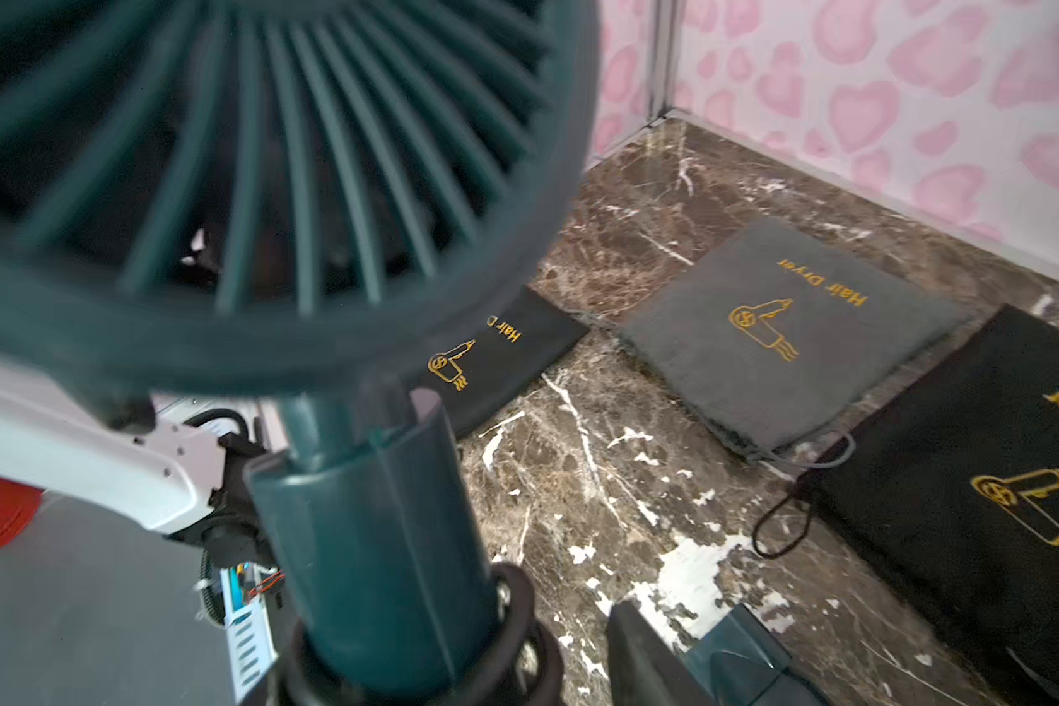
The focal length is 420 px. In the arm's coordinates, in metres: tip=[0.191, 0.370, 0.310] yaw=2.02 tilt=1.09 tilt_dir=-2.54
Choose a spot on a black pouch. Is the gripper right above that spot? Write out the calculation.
Black pouch: at (521, 358)
Spot straight below the gripper: (578, 677)
Error right in the picture: about -0.026 m
Error up in the picture: about 0.289 m
Picture right, in the arm's axes = (cos(yaw), sin(yaw)) = (cos(2.02), sin(2.02)) = (-0.434, 0.901)
Picture up, in the arm's axes = (-sin(yaw), cos(yaw)) = (-0.901, -0.434)
Move = error right * picture right + error up * picture up = -0.026 * (-0.434, 0.901) + 0.289 * (-0.901, -0.434) = (-0.249, -0.149) m
Goal = tip + move = (0.191, 0.370) + (-0.249, -0.149) = (-0.058, 0.221) m
Distance to move = sqrt((-0.249)^2 + (-0.149)^2) = 0.290 m
Lined up (within 0.02 m)? 0.290 >= 0.02, so no
